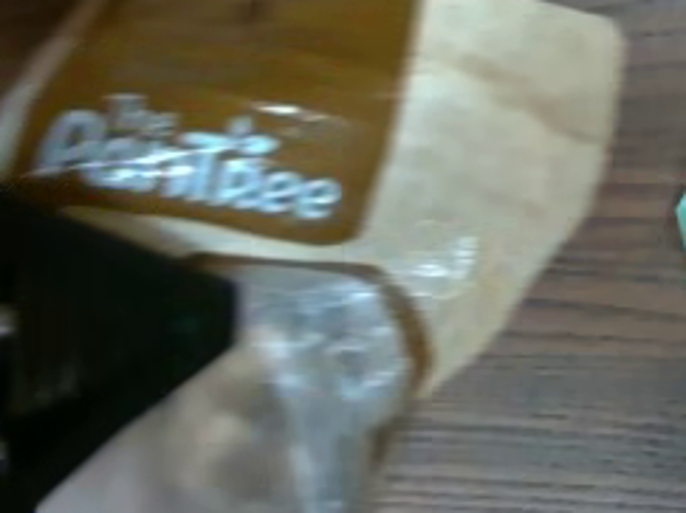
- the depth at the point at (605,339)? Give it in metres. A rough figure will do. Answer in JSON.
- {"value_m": 0.25}
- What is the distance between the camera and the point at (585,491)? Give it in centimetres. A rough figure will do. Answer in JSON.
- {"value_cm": 26}
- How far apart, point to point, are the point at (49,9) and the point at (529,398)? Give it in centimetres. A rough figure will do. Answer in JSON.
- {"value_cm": 18}
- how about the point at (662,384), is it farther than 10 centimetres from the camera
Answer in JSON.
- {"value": true}
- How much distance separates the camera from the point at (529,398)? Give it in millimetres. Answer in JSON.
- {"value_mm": 261}
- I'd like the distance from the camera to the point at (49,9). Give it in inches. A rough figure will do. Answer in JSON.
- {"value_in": 11}
